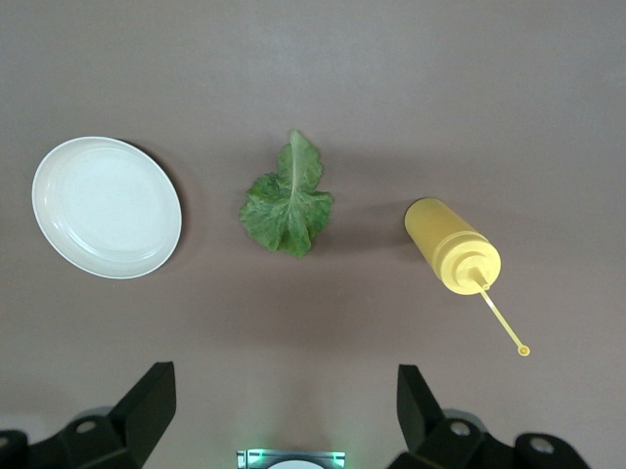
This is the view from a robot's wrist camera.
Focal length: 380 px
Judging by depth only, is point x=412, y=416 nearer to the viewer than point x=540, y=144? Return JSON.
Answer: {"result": true}
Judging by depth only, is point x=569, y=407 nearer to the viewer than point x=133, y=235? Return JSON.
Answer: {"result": false}
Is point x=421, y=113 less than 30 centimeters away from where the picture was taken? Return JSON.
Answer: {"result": false}
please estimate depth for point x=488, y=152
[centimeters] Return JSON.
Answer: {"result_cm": 50.5}
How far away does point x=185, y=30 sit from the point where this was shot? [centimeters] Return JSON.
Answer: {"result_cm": 45.6}
